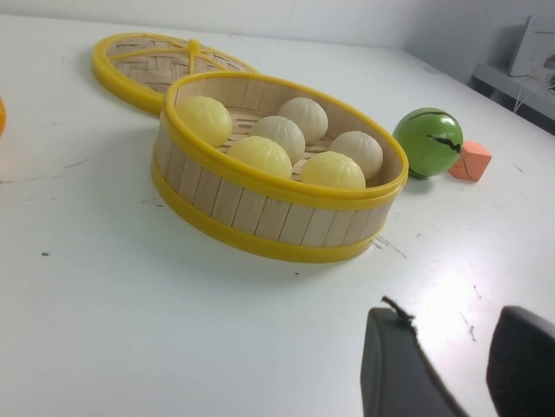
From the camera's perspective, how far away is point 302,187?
0.375 m

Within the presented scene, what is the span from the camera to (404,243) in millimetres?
482

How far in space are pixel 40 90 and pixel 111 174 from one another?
15.4 cm

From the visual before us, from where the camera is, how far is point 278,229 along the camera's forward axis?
0.393 meters

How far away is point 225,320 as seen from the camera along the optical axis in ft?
1.097

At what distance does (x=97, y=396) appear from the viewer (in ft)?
0.862

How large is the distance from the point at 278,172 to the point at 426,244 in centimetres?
17.2

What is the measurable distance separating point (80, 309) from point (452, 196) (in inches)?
17.00

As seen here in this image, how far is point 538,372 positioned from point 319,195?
0.285 metres

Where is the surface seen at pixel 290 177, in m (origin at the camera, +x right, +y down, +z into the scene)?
(0.011, -0.027, 0.460)

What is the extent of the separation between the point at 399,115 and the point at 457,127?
0.201m

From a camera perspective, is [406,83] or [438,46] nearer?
[406,83]

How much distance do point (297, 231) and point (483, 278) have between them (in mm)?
188

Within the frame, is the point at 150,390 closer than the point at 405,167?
Yes

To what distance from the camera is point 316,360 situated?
33.1 centimetres

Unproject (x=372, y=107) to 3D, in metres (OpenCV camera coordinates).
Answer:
(0.136, -0.146, 0.767)

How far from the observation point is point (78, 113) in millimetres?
494

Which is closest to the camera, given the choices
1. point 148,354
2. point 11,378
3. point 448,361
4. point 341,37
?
point 11,378

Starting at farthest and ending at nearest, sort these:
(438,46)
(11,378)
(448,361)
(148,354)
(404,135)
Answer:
1. (438,46)
2. (404,135)
3. (448,361)
4. (148,354)
5. (11,378)

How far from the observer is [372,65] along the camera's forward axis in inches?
38.12

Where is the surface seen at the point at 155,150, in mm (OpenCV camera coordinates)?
(-104, -49, 442)

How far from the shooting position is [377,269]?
1.422 ft

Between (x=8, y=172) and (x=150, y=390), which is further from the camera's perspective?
(x=8, y=172)
